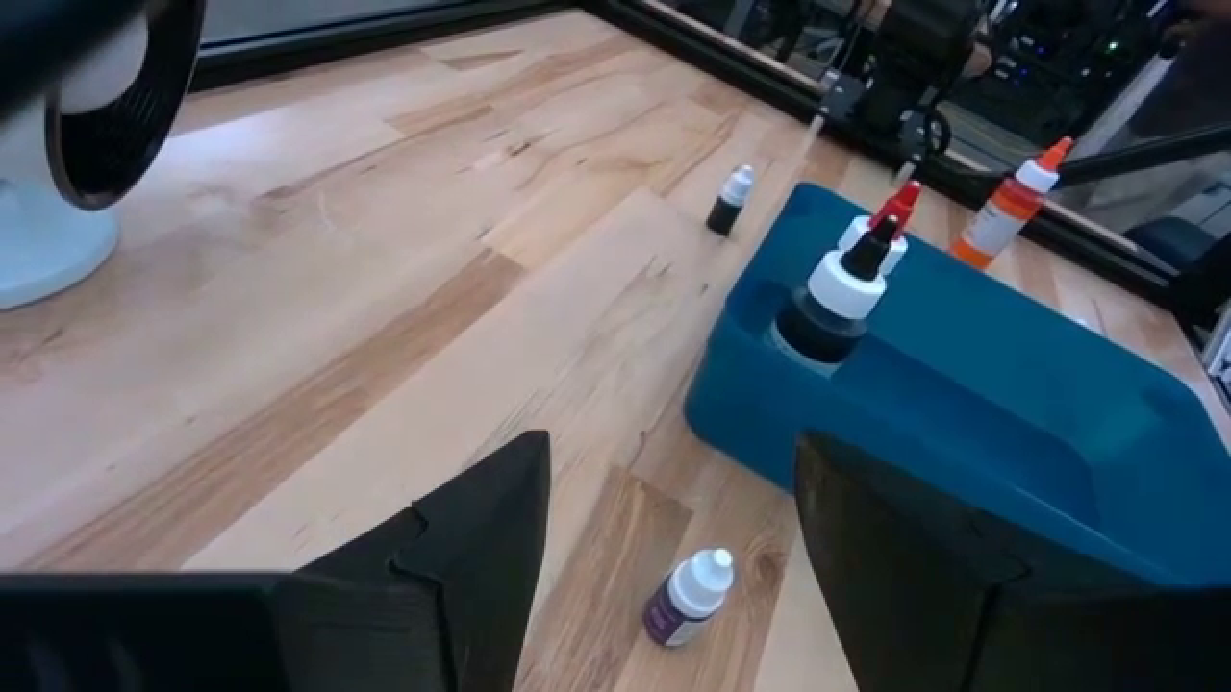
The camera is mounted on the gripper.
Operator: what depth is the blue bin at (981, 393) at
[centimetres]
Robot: The blue bin at (981, 393) sits about 40.1 centimetres away.
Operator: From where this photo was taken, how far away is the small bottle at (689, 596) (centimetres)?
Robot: Estimated at 19.8 centimetres.
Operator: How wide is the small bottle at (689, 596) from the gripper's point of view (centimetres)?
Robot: Roughly 1.8 centimetres.
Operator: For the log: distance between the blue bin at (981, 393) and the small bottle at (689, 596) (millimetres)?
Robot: They're about 298 millimetres apart.
